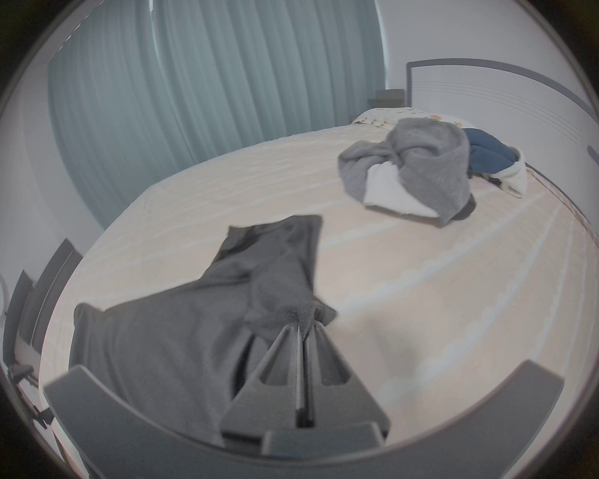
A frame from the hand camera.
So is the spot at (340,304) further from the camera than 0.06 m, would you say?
Yes.

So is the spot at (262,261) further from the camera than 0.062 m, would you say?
Yes.

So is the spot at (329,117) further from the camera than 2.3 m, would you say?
No.

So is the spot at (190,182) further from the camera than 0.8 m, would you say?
No.

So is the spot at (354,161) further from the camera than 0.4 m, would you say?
No.

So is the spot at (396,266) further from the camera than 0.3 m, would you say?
No.

